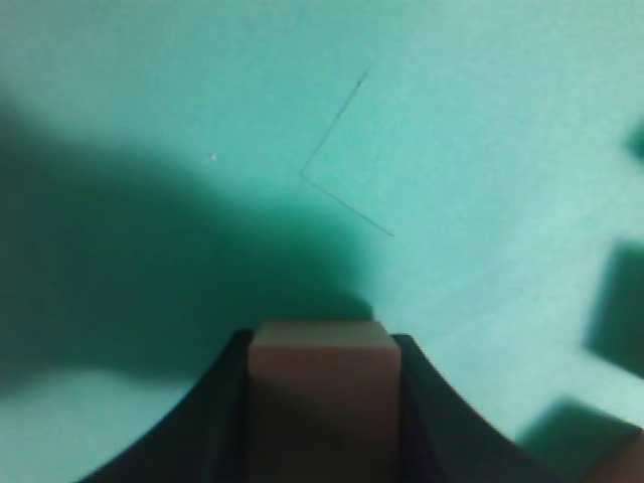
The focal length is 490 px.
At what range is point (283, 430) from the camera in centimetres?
9.8

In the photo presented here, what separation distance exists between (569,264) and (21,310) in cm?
14.4

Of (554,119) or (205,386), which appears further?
(554,119)

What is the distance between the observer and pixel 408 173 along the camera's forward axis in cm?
12.4

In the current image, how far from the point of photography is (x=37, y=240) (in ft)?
0.423

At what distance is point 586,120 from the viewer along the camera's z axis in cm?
12.0

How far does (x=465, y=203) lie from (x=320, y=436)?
65 mm

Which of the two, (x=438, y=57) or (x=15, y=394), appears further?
(x=15, y=394)

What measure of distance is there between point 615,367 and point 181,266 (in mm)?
119

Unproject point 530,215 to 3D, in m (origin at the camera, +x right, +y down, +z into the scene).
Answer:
(0.052, -0.002, 0.126)

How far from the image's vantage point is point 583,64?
0.118 metres

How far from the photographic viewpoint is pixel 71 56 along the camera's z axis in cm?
12.0

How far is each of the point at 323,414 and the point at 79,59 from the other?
0.099 metres

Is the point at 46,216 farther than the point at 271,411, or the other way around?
the point at 46,216

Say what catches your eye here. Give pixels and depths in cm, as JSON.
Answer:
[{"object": "held cube", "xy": [322, 403], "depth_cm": 9.8}]

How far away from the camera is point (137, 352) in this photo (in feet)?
0.441

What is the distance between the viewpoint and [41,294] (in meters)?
0.132

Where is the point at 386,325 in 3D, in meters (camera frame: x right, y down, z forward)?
(0.017, 0.027, 0.132)
